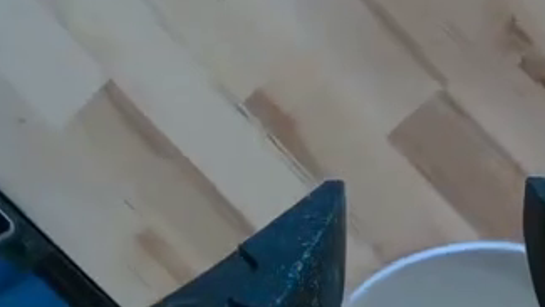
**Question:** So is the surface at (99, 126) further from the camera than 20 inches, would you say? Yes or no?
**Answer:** no

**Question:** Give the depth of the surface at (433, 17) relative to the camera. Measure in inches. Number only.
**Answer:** 10

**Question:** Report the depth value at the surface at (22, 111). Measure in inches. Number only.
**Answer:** 13

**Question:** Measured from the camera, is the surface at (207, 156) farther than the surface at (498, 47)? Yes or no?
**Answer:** yes

